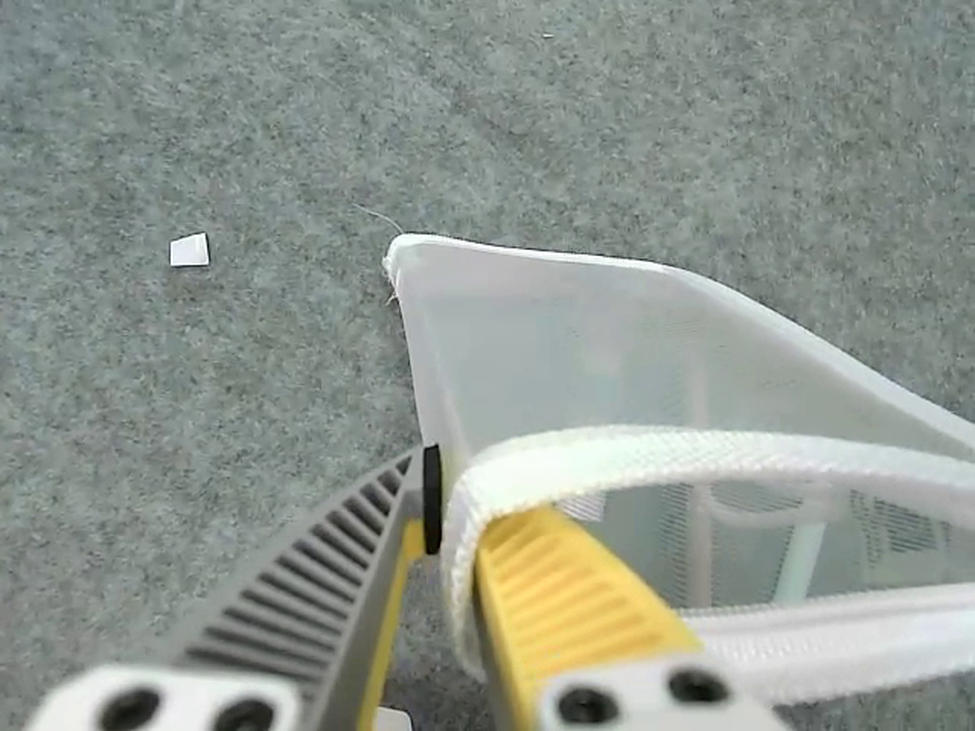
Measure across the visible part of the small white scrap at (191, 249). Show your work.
Actual size: about 1.5 cm
Edge pixels: (170, 251), (208, 249)
Size in the image = sqrt((208 - 170)^2 + (251 - 249)^2) = 38 px
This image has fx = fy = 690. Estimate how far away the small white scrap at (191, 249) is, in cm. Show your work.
Distance from the camera = focal length * actual size / size in the image = 690 * 1.5 / 38 = 27.2 cm
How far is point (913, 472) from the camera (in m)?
0.13
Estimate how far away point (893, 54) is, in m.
0.33
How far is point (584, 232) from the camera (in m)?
0.30
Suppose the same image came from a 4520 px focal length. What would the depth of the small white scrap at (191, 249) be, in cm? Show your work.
Distance from the camera = focal length * actual size / size in the image = 4520 * 1.5 / 38 = 178.4 cm
